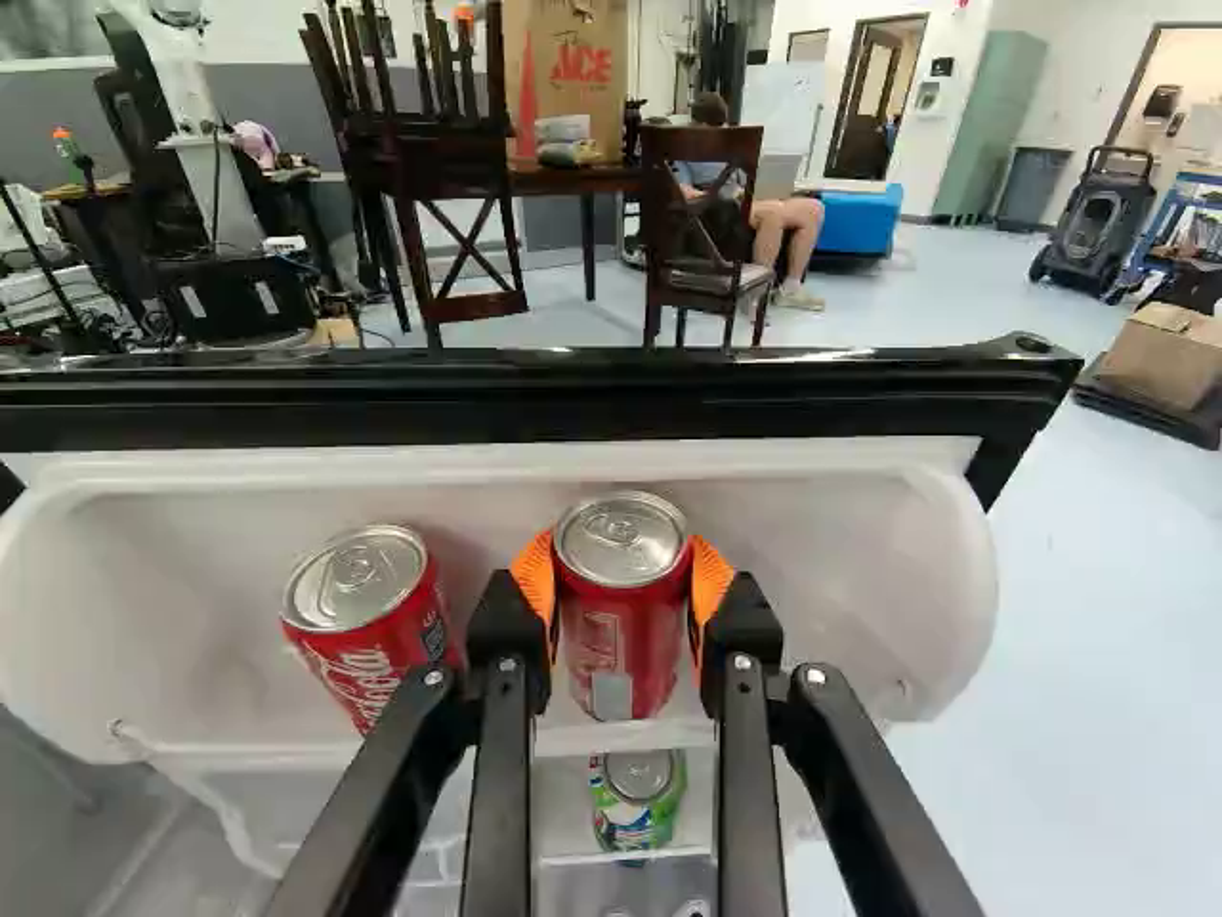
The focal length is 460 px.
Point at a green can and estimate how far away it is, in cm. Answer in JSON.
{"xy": [638, 788], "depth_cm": 28.4}
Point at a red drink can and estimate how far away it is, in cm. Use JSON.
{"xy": [621, 545], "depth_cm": 17.8}
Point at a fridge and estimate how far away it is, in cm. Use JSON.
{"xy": [172, 478], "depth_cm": 16.9}
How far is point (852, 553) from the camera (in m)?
0.21
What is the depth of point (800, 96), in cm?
560.2
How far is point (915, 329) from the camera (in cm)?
260.8
